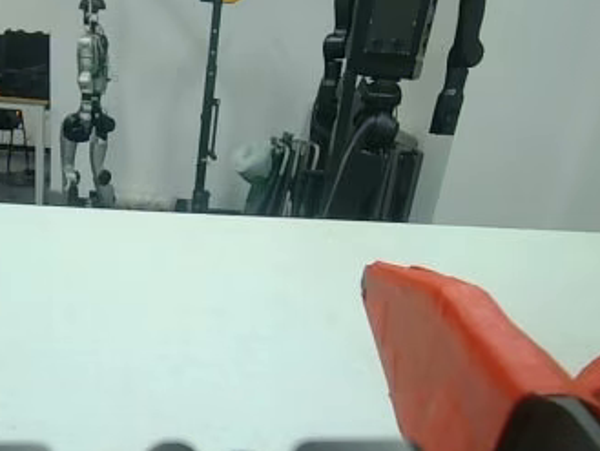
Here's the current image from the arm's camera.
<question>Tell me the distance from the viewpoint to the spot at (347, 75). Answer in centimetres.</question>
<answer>About 169 centimetres from the camera.</answer>
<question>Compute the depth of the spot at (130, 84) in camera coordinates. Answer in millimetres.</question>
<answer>The spot at (130, 84) sits about 2407 millimetres away.</answer>
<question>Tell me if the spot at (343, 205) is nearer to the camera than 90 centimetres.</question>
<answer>No</answer>
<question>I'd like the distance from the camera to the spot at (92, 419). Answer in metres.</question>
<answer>The camera is 0.26 metres from the spot at (92, 419).</answer>
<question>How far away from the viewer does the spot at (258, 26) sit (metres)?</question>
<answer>Roughly 2.51 metres from the viewpoint.</answer>
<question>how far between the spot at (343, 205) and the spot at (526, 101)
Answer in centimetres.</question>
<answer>Straight line: 77 centimetres.</answer>
